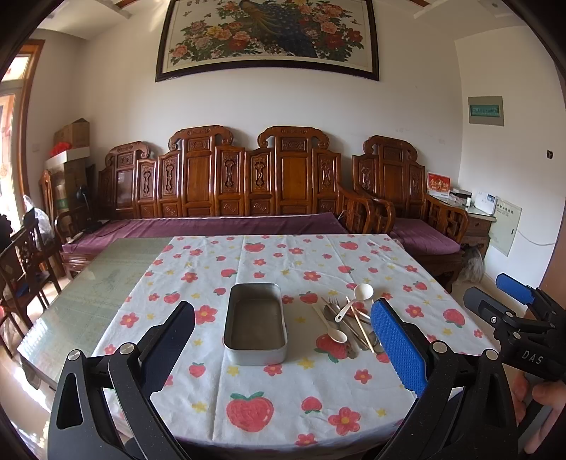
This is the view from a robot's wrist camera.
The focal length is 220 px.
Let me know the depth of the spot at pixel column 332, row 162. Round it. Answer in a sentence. From the look of it, the spot at pixel column 332, row 162 is 151 cm from the camera.
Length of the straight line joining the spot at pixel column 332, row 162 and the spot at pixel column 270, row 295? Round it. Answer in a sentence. Going straight from the spot at pixel column 332, row 162 to the spot at pixel column 270, row 295 covers 126 cm.
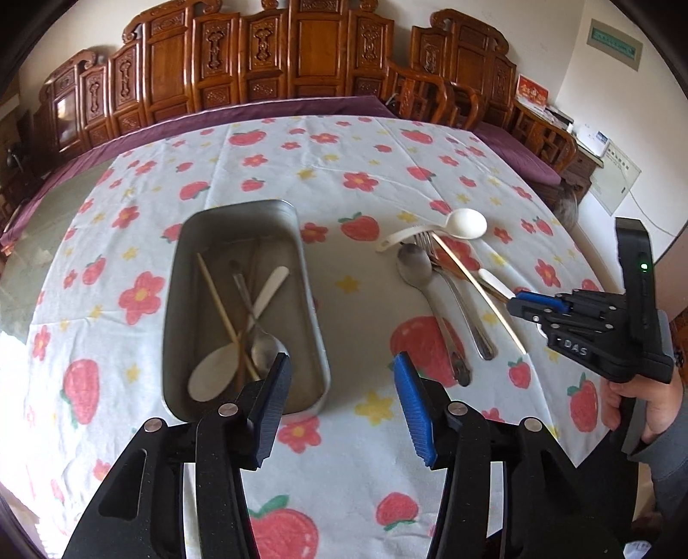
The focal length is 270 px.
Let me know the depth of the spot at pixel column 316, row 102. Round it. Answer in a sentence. From the look of it, the spot at pixel column 316, row 102 is 90 cm from the camera.
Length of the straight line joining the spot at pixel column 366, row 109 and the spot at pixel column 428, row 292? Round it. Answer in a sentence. Going straight from the spot at pixel column 366, row 109 to the spot at pixel column 428, row 292 covers 95 cm.
